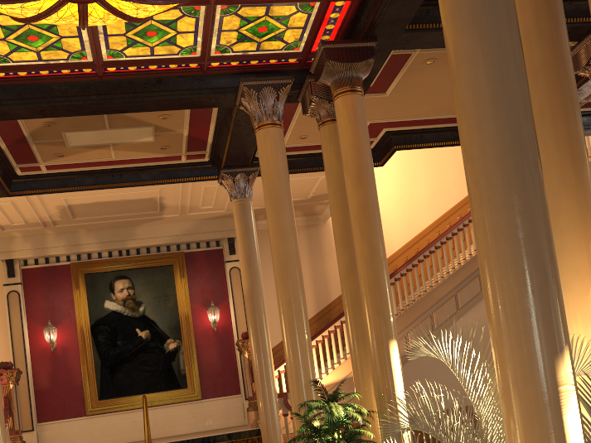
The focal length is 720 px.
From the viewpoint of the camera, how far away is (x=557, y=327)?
3.17 m

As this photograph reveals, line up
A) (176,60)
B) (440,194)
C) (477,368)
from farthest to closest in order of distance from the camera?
1. (440,194)
2. (176,60)
3. (477,368)

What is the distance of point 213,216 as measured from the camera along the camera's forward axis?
54.6 feet

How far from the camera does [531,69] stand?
179 inches

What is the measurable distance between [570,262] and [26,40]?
21.1 ft

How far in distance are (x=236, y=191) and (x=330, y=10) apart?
14.4 feet

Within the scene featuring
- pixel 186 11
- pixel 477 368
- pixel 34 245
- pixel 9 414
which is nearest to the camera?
pixel 477 368

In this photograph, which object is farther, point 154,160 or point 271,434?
point 154,160

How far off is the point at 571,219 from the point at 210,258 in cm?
1322

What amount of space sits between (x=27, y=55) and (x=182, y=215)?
25.9 ft

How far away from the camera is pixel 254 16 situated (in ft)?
27.7

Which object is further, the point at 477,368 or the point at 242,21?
the point at 242,21

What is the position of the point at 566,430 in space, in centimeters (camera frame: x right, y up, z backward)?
(121, -91, -305)

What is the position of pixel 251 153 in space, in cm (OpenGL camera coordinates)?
(-71, 104, -1178)

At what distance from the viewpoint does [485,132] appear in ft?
11.2

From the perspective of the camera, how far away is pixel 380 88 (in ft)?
35.6

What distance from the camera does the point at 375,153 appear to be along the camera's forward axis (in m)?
13.4

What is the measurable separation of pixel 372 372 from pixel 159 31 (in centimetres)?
450

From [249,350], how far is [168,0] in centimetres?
719

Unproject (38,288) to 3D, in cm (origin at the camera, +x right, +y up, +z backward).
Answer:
(-569, -150, -1610)

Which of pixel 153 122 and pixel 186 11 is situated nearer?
pixel 186 11

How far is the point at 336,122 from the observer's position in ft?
28.7

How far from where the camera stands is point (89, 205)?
573 inches
